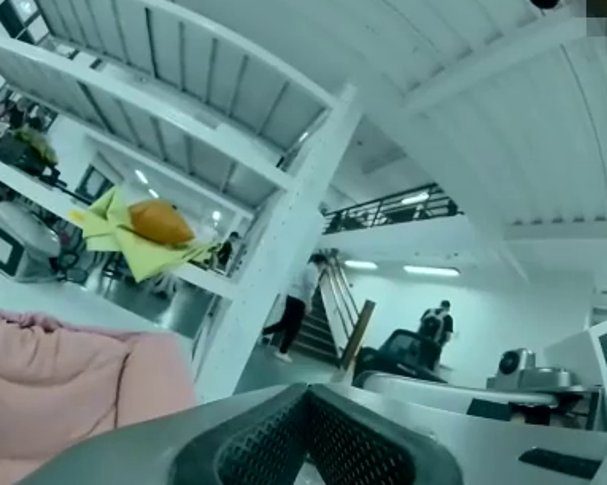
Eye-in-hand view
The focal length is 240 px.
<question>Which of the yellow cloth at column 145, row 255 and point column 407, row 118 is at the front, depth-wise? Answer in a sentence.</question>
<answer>Between the yellow cloth at column 145, row 255 and point column 407, row 118, the one that comes first in depth is the yellow cloth at column 145, row 255.</answer>
